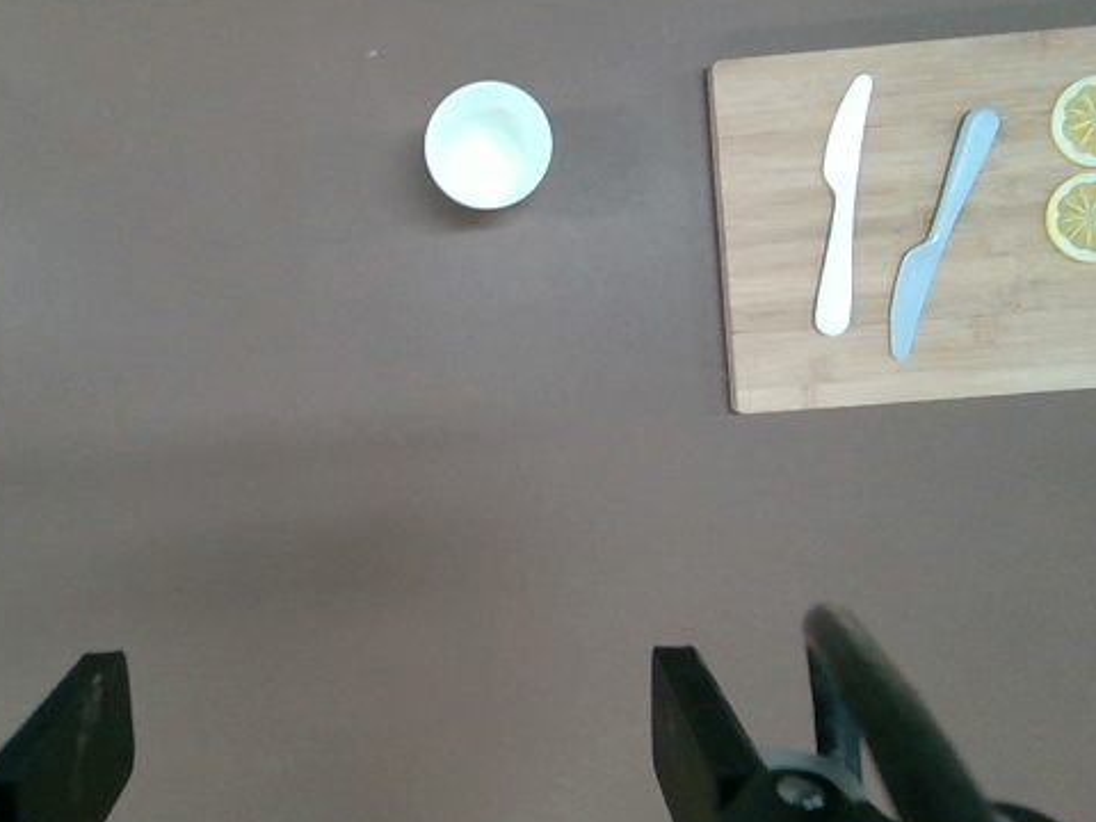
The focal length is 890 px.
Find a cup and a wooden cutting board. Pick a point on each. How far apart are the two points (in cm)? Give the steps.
Cup: pixel (485, 142), depth ≈ 55.1 cm
Wooden cutting board: pixel (1024, 318), depth ≈ 58.4 cm
Gap across the image ≈ 37.7 cm
Depth gap = 58.4 - 55.1 = 3.3 cm
Straight-line distance = √(gap across the image² + depth gap²) = √(37.7² + 3.3²) = 37.8 cm
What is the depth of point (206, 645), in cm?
63.6
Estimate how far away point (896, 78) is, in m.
0.582
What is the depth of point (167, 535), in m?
0.635
